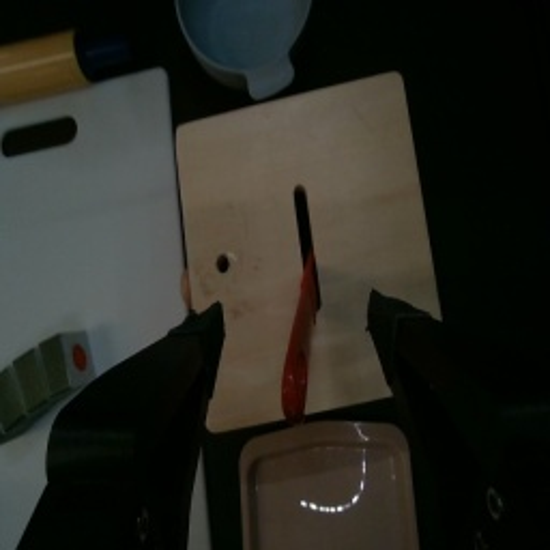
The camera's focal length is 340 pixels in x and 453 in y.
(1) camera to the point at (x=136, y=306) distance pls
Solution: Its depth is about 12.4 inches.
(2) Quick one: depth of the pink plate at (x=323, y=462)?
Solution: Estimated at 11.9 inches.
(3) How far from the camera would you say the point at (x=63, y=321) is?
Solution: Close to 12.4 inches.
(4) Need depth of the point at (x=125, y=138) from the camera.
Solution: Roughly 12.7 inches from the viewpoint.
(5) Compare the point at (x=31, y=411) with the point at (x=411, y=366): which one is closer to the camera?
Solution: I'd say the point at (x=411, y=366).
(6) Please estimate how far the point at (x=31, y=411) lies from the pink plate at (x=323, y=462).
Solution: Around 10.1 inches, point to point.
(7) I need the actual distance from the point at (x=297, y=151) to the point at (x=411, y=366), not the on-screen one.
Solution: Around 5.7 inches.
(8) Estimate how far the point at (x=63, y=321) lies from the point at (x=136, y=306) in the physical scene.
Solution: ~2.8 inches
